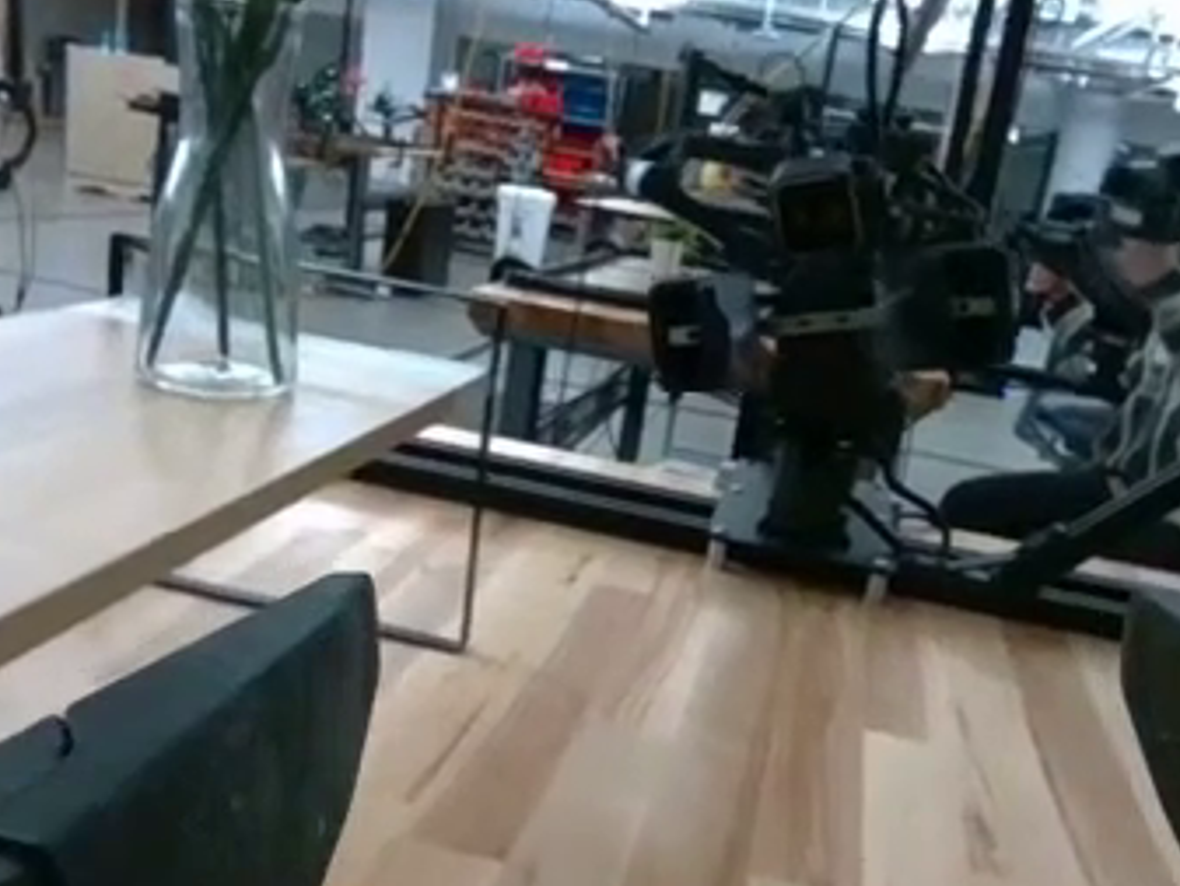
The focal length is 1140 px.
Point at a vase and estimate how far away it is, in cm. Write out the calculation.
Location: (222, 236)
Opposite edges: (162, 191), (291, 196)
Apparent span = sqrt((291 - 162)^2 + (196 - 191)^2) = 129 px
Actual span: about 4.5 cm
Depth = focal length * actual span / apparent span = 1140 * 4.5 / 129 = 39.8 cm
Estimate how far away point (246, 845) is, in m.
0.079
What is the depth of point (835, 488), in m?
0.794
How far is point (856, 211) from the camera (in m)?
0.592
